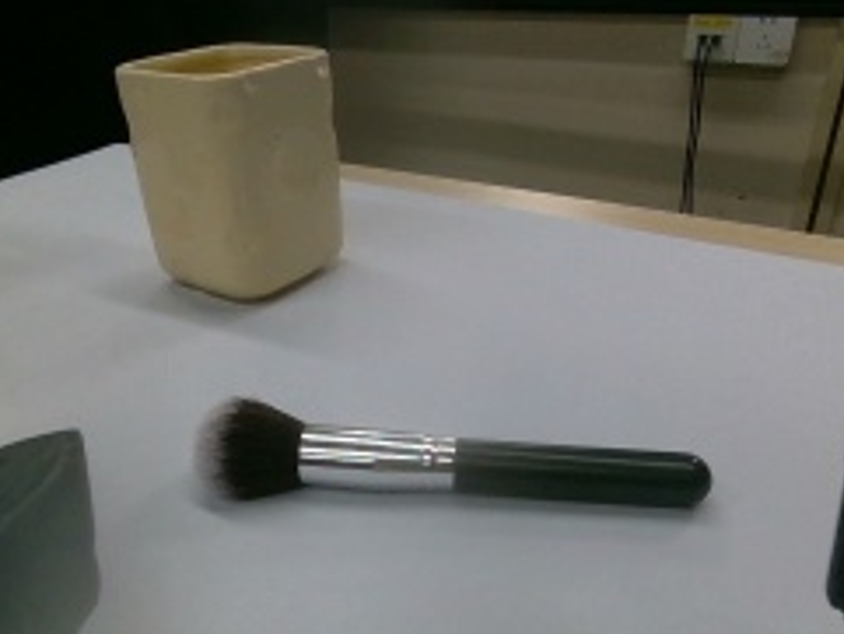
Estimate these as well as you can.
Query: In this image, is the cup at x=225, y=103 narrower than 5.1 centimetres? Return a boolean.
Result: False
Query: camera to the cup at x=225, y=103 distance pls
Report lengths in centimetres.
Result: The camera is 32.6 centimetres from the cup at x=225, y=103.
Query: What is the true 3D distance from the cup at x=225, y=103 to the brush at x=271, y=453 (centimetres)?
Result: About 16.9 centimetres apart.
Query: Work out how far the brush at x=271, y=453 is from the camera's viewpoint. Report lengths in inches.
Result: 9.7 inches from the camera.
